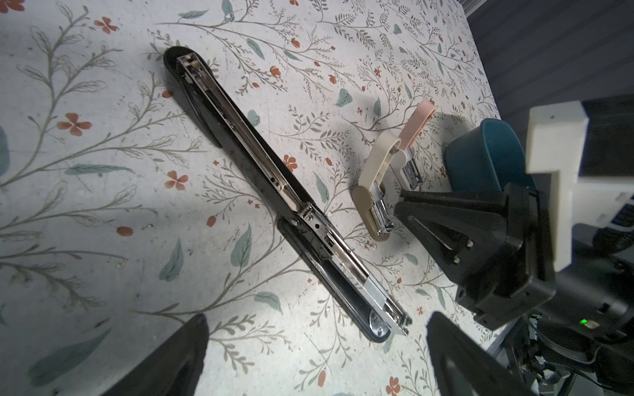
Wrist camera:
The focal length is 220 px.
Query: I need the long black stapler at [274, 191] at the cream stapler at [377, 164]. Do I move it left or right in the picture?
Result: right
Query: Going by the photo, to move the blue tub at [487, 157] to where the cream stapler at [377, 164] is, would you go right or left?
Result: left
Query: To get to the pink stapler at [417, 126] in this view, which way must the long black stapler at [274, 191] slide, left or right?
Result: right
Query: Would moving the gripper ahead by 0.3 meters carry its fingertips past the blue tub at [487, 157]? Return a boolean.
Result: True
